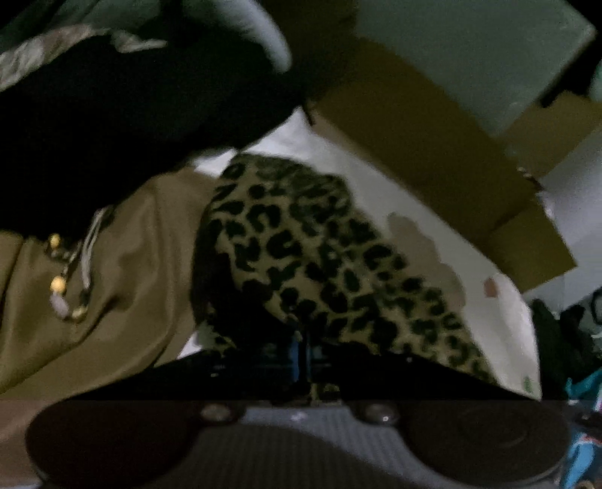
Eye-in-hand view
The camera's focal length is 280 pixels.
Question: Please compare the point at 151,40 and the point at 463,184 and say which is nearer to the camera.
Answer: The point at 151,40

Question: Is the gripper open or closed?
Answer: The gripper looks open, with its two dark rounded parts set wide apart at the bottom.

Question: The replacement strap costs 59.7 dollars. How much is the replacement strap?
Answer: The replacement strap costs 59.7 dollars.

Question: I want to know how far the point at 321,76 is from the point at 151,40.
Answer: 0.372 m

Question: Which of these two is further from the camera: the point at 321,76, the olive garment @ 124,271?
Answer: The point at 321,76

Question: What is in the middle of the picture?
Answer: It is a piece of leopard-print fabric.

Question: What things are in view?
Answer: In view are leopard-print cloth, brown fabric, a beaded cord, dark fabric, a cardboard box, a white patterned surface and part of the gripper.

